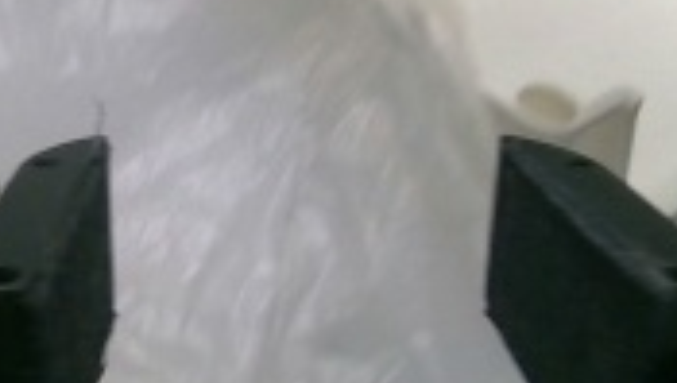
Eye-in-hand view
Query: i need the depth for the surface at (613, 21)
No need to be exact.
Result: 40 cm.
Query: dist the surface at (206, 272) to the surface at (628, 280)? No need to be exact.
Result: 18 cm.
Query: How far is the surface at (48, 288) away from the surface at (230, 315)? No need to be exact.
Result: 17 cm.
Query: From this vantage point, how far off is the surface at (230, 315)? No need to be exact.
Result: 24 cm.
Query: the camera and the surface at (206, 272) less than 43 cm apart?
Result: Yes.
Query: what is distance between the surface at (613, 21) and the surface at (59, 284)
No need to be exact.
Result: 37 cm.
